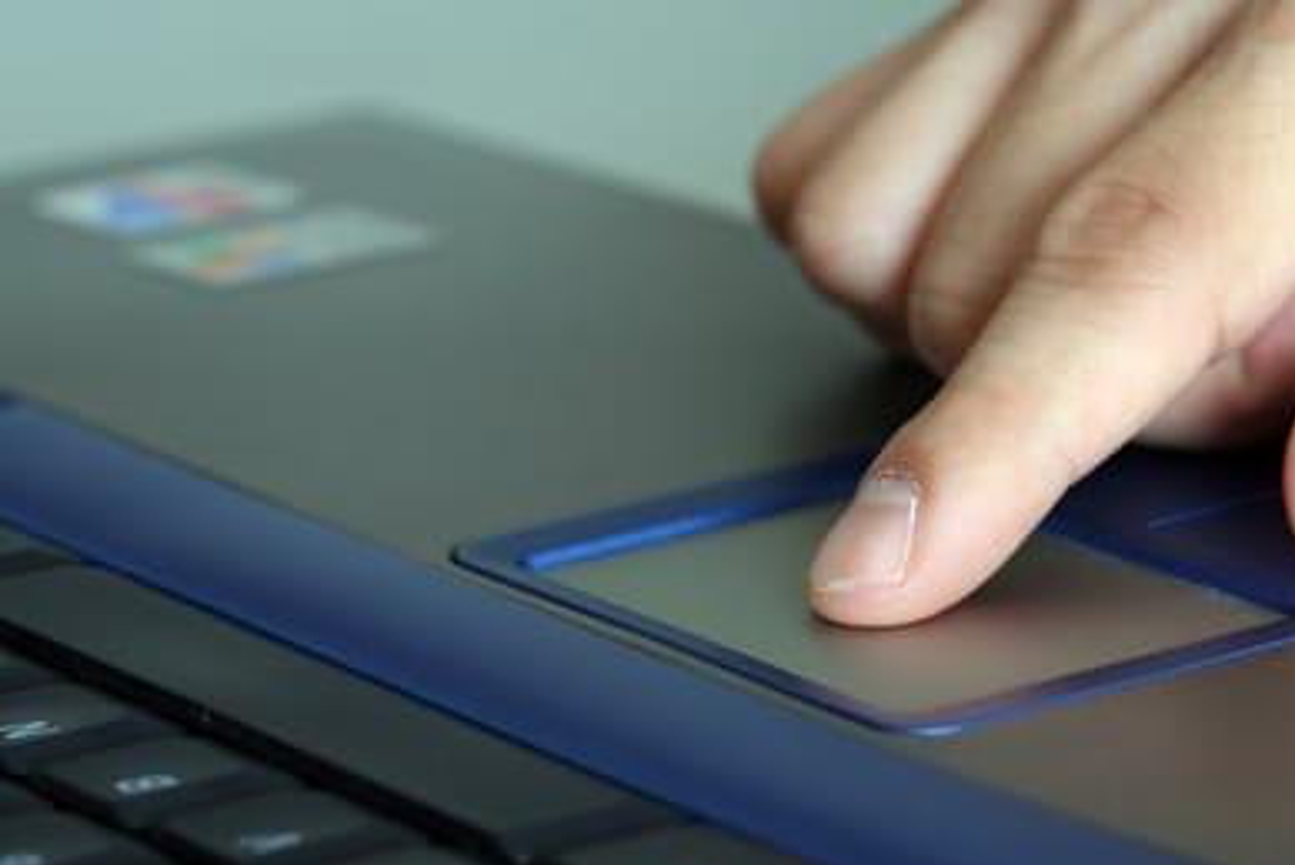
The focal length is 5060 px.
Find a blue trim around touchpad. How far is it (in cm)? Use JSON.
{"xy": [999, 642], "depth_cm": 41.4}
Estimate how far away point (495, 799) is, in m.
0.374
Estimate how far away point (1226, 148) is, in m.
0.462
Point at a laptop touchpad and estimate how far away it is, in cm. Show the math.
Location: (916, 659)
Edge pixels: (549, 572), (1276, 619)
Size in pixels = sqrt((1276 - 549)^2 + (619 - 572)^2) = 729 px
Actual size ≈ 6.0 cm
Depth = focal length * actual size / size in pixels = 5060 * 6.0 / 729 = 41.6 cm
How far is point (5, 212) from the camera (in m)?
0.556
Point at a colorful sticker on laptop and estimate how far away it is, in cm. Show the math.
Location: (285, 248)
Edge pixels: (141, 262), (428, 232)
Size in pixels = sqrt((428 - 141)^2 + (262 - 232)^2) = 289 px
Actual size ≈ 3.1 cm
Depth = focal length * actual size / size in pixels = 5060 * 3.1 / 289 = 54.3 cm
